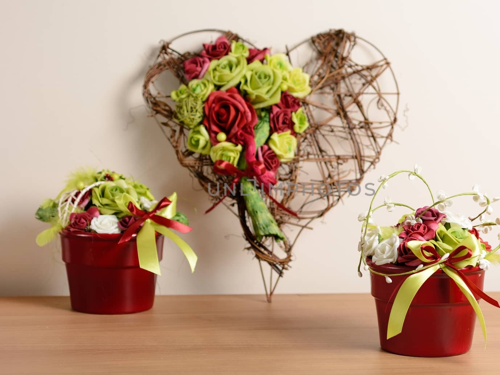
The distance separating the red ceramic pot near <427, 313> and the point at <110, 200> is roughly 15.3 in.
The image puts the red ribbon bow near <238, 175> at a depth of 37.7 in.
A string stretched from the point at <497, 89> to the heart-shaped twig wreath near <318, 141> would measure 10.1 in.
